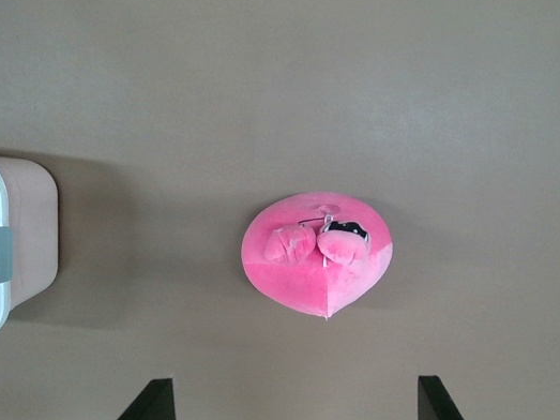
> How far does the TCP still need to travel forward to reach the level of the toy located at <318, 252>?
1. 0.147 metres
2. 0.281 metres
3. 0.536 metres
2. 0.281 metres
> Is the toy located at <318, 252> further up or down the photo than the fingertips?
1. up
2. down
1. up
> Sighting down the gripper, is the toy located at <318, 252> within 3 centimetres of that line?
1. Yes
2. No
1. Yes
